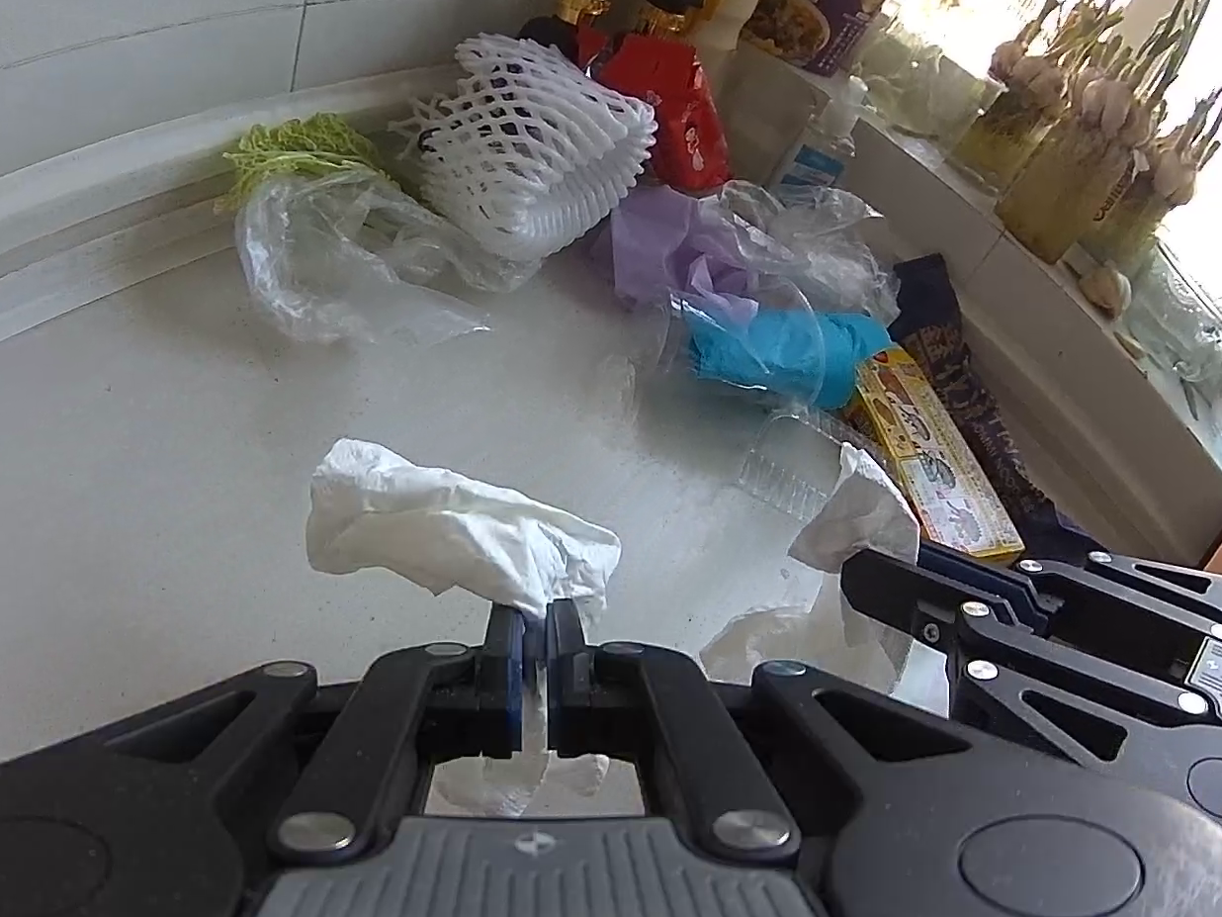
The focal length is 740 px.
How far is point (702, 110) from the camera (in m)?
0.324
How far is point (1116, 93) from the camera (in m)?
0.277
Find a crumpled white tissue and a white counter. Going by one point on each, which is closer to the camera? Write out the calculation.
Crumpled white tissue: at (440, 530), depth: about 13.5 cm
White counter: at (94, 466), depth: about 21.5 cm
Comparison: 13.5 < 21.5
Closer: crumpled white tissue
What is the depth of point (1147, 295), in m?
0.340
